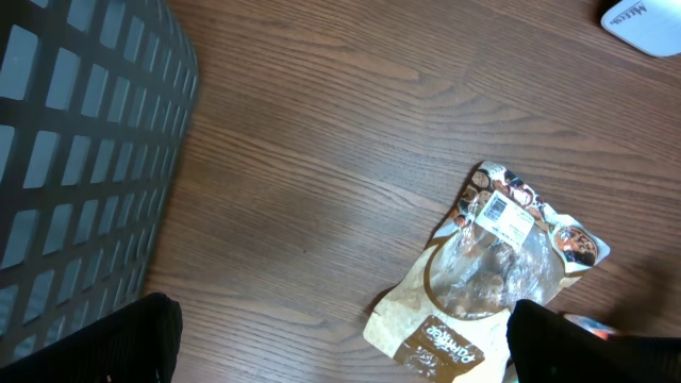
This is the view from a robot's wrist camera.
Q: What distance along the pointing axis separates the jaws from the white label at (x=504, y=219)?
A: About 0.228 m.
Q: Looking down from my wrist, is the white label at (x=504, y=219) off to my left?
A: no
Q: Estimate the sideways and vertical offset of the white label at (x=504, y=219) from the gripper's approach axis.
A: 0.163 m right, 0.104 m down.
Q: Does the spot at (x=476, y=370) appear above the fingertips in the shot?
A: No.
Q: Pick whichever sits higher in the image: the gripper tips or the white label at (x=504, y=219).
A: The white label at (x=504, y=219).
